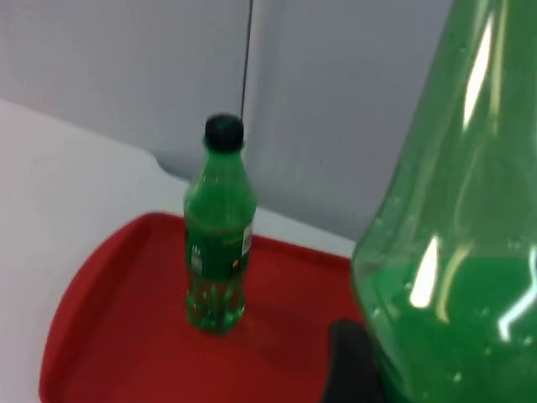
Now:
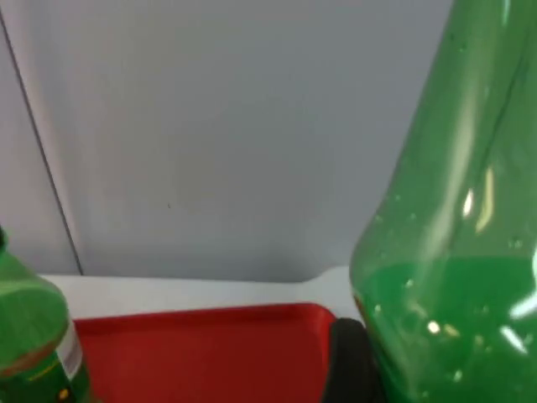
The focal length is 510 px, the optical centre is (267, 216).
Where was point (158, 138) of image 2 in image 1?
[321, 104]
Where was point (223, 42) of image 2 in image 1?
[399, 40]
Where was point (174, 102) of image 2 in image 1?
[344, 78]
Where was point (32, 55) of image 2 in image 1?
[251, 18]
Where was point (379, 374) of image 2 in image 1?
on the gripper
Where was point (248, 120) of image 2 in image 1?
[398, 106]
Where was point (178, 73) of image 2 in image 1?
[355, 56]
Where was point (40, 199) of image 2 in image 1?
hidden
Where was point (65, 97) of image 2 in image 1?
[263, 55]
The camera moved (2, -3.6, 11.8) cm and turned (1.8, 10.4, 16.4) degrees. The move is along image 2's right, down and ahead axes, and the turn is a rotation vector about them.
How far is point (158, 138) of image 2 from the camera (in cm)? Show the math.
In image 1: (321, 104)
Lens distortion: small
Without the rotation = (321, 104) rotated by (-1.8, -10.4, -16.4) degrees = (198, 123)
Parallax in x = 198 - 158 = 40 px
Pixels from centre = 198 - 267 = -69 px
Depth = (focal length * move right - pixels from centre * move ahead) / parallax = (510 * 2 - (-69) * 11.8) / 40 = (1020 - (-814.2)) / 40 = 1834.2 / 40 = 45.9 cm
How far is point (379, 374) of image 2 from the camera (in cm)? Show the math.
In image 1: it moves with the camera, so can't triangulate
Depth by eye ~ 8.6 cm
